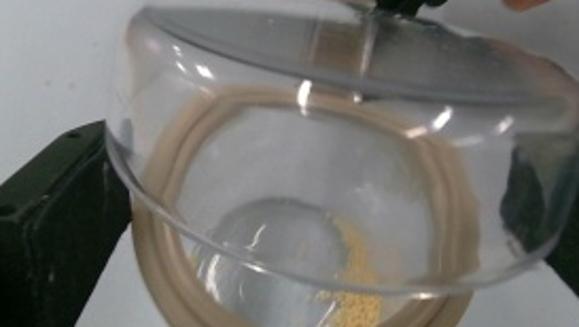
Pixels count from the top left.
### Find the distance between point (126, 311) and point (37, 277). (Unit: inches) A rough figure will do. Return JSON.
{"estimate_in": 5}

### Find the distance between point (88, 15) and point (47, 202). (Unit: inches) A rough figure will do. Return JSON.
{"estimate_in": 8}

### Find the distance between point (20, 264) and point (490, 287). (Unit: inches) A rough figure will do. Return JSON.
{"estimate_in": 7}

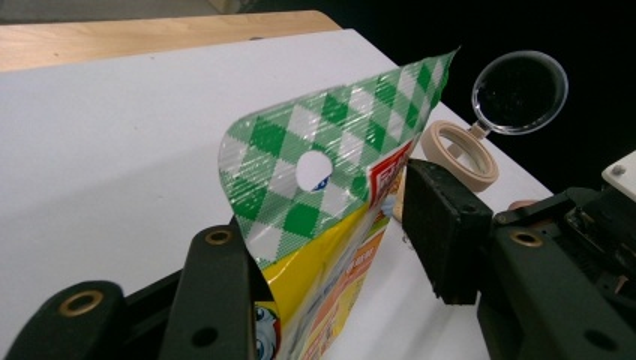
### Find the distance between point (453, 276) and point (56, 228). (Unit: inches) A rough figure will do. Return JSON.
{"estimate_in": 9}

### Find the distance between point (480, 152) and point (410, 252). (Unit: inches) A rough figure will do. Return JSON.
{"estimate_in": 5}

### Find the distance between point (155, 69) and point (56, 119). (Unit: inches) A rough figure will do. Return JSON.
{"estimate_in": 4}

